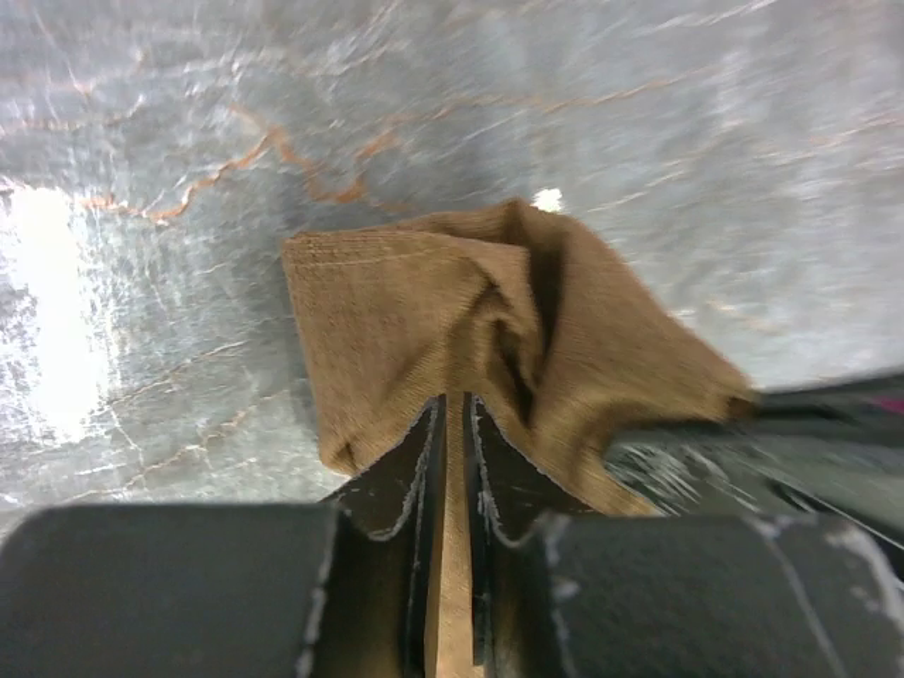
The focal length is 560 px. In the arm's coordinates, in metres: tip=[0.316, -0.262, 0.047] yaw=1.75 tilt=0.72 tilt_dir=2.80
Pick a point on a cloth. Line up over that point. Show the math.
Cloth: at (500, 302)
Going straight down, the gripper lands at: (439, 397)
Gap right in the image ≈ 0.014 m
Gap up in the image ≈ 0.029 m
Image right, in the arm's axes = (cos(yaw), sin(yaw)) = (cos(1.75), sin(1.75)) = (-0.178, 0.984)
Image up, in the arm's axes = (-sin(yaw), cos(yaw)) = (-0.984, -0.178)
Move = gap right · image right + gap up · image up = 0.014 · (-0.178, 0.984) + 0.029 · (-0.984, -0.178) = (-0.031, 0.009) m
Goal = tip + move = (0.316, -0.262) + (-0.031, 0.009) = (0.285, -0.253) m
Length of the move = √((-0.031)² + 0.009²) = 0.032 m
Lined up before moving (within 0.02 m)? 0.032 ≥ 0.02, so no
